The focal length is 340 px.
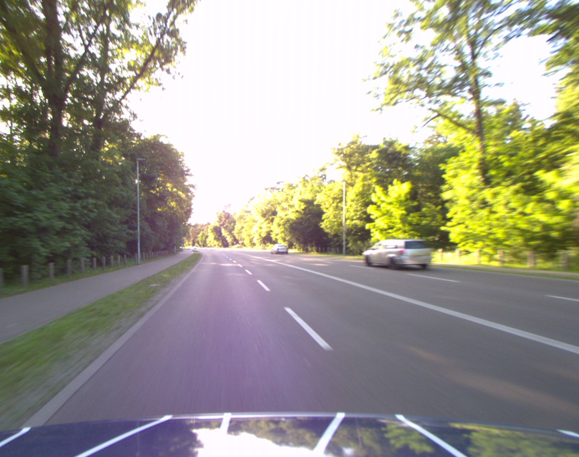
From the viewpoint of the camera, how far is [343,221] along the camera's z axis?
4258 centimetres

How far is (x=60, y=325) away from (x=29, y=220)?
8.37 metres

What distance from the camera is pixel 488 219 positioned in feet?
79.0

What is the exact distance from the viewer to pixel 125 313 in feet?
25.1

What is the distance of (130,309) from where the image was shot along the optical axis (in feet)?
27.0

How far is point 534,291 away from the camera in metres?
10.9

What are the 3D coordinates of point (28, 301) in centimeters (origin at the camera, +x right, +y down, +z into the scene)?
(-799, 222, 884)

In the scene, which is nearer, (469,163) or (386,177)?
(469,163)

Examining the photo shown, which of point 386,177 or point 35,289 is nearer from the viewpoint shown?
point 35,289

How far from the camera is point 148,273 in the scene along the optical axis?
18185 millimetres

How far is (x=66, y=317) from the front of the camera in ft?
23.1

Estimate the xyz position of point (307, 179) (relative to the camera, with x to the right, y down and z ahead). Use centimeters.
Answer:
(273, -941, 6754)

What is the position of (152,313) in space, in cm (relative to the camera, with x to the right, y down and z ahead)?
(-347, 214, 783)

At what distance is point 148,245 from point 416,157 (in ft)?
104

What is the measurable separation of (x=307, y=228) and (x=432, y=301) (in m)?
41.8

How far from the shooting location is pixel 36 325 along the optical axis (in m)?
6.27

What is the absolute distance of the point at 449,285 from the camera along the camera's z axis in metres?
12.2

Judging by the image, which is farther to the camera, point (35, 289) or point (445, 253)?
point (445, 253)

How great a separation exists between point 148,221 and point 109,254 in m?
14.0

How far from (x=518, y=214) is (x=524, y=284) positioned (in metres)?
11.6

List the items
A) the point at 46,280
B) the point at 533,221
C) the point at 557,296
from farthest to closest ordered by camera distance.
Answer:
the point at 533,221, the point at 46,280, the point at 557,296

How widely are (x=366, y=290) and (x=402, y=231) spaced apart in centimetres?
2319

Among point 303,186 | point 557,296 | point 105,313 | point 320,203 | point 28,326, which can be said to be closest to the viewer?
point 28,326
